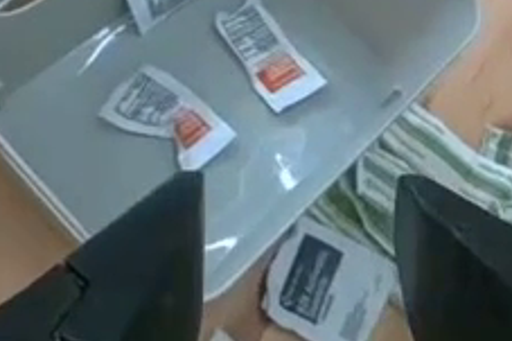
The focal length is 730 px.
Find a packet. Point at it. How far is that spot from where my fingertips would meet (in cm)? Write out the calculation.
Where the fingertips would meet: pixel (300, 217), depth: about 11.0 cm
Packet: pixel (285, 75), depth: about 36.5 cm
Forward = object depth - fingertip depth = 36.5 - 11.0 = 25.5 cm
Right of the fingertips: about 1.6 cm
Down from the fingertips: about -2.6 cm
Straight-line distance = sqrt(forward^2 + right^2 + down^2) = sqrt(25.5^2 + 1.6^2 + (-2.6)^2) = 25.7 cm
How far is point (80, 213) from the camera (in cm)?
31.9
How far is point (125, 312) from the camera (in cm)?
6.5
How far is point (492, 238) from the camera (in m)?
0.082
